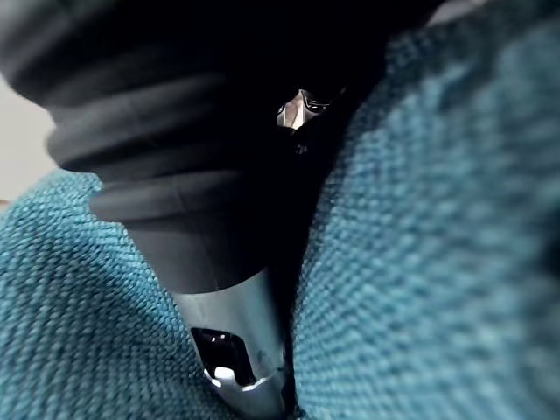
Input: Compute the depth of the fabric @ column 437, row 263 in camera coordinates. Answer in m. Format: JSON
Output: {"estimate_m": 0.039}
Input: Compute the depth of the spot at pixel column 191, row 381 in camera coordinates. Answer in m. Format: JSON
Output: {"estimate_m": 0.070}
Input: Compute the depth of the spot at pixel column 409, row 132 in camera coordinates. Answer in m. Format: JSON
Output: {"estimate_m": 0.045}
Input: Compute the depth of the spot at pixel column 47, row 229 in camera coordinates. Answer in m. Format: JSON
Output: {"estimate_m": 0.069}
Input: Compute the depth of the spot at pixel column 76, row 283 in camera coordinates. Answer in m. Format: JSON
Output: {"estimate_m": 0.067}
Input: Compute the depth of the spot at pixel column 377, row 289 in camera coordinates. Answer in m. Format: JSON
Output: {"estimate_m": 0.048}
